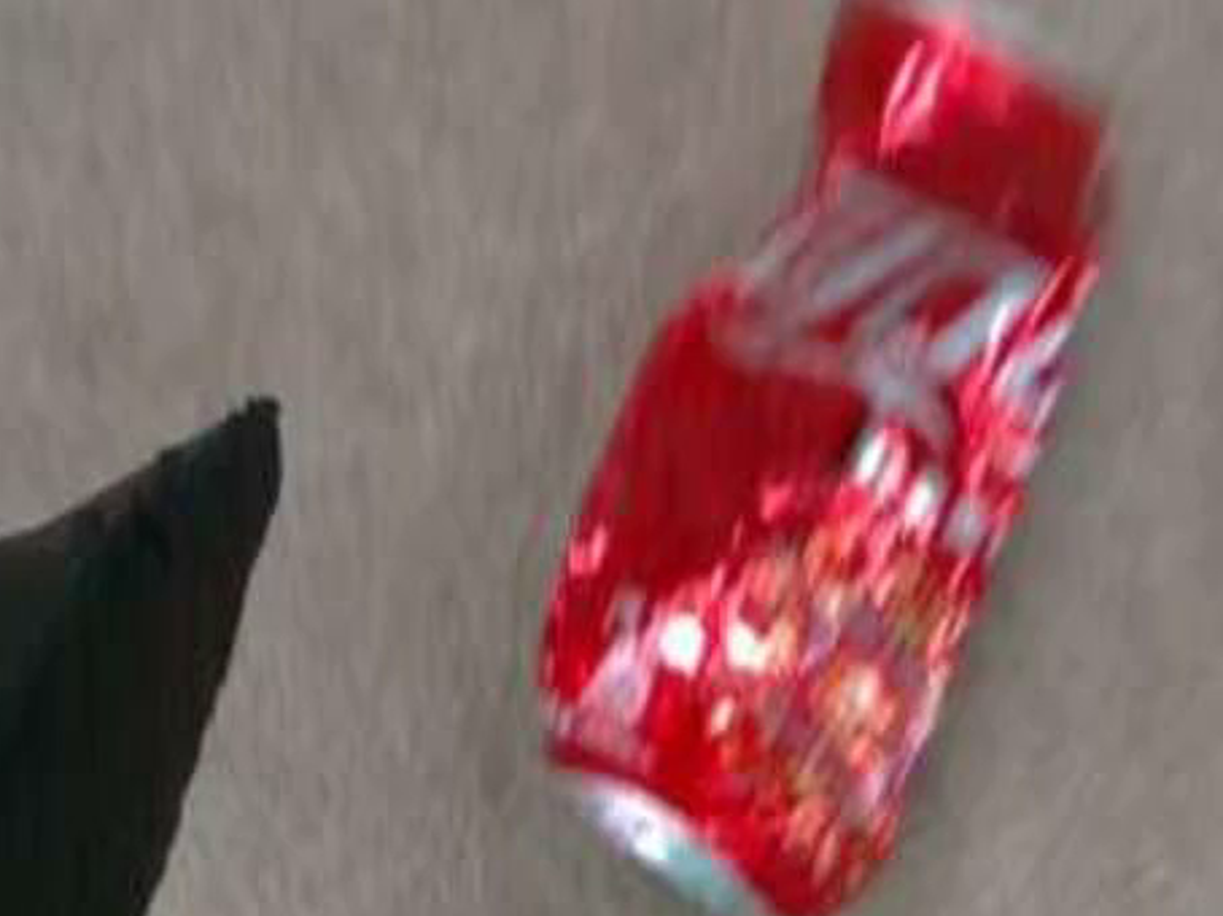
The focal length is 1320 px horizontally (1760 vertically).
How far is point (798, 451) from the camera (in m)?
0.221
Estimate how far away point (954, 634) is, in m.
0.229
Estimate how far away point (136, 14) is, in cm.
29.8
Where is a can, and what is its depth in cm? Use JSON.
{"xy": [822, 556], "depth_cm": 22.0}
